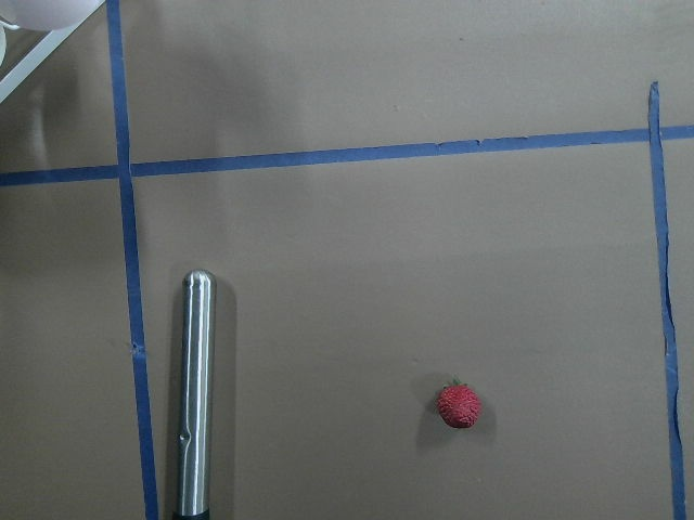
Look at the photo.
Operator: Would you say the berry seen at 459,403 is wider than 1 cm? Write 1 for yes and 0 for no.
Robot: 1
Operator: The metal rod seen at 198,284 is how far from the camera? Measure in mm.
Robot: 358 mm.
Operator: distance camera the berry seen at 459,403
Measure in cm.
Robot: 35.3 cm.
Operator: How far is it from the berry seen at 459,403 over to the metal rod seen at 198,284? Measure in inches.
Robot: 7.9 in.
